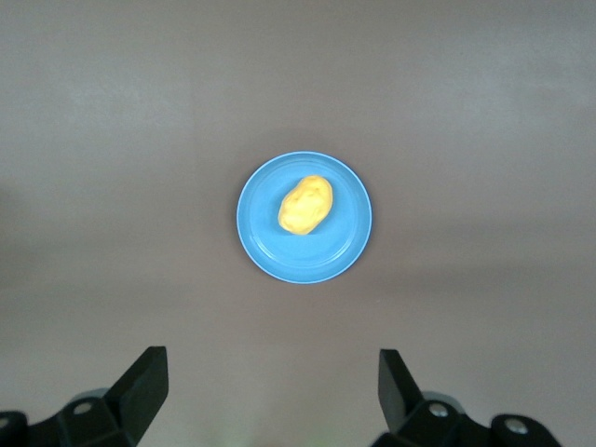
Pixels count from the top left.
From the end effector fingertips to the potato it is 35.1 centimeters.
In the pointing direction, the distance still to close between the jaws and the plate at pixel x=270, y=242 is 39.8 centimeters.
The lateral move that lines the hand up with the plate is 3.2 centimeters to the left.
